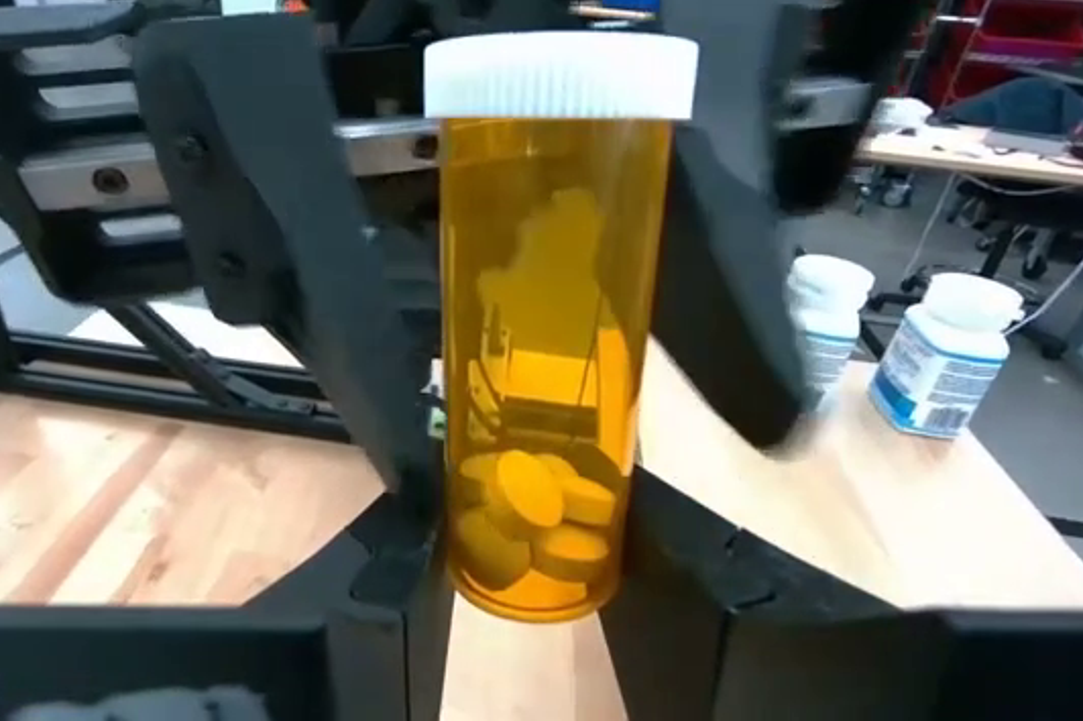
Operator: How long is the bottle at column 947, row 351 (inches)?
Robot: It comes to about 3.5 in.
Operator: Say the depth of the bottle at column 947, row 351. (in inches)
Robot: I'd estimate 13.5 in.
